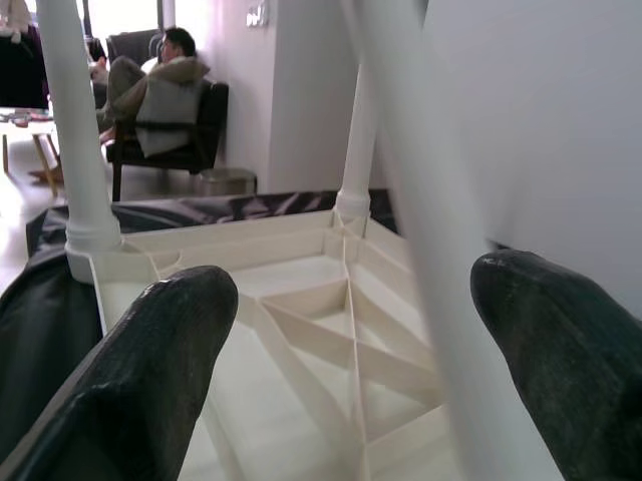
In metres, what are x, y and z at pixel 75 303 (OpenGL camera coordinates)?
(-0.235, -0.065, -0.388)

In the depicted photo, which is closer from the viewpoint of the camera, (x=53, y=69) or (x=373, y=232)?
(x=53, y=69)

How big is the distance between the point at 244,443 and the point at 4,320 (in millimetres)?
252

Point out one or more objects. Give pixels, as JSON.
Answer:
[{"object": "person", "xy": [166, 86]}]

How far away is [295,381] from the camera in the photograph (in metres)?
0.313

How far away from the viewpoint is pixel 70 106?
14.41 inches

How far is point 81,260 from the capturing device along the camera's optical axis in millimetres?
400

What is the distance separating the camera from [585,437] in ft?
0.209

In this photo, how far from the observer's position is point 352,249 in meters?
0.554

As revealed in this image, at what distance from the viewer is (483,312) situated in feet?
0.321

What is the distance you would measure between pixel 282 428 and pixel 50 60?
358 millimetres

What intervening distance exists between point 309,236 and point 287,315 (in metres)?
0.207

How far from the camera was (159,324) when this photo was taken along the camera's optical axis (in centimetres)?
6.8

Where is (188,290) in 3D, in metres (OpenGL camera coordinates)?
(-0.026, -0.011, -0.080)

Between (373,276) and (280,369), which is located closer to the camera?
(280,369)

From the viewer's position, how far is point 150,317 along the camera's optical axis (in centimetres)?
6.9

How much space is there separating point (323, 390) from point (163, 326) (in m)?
0.252

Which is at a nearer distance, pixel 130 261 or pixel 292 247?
pixel 130 261
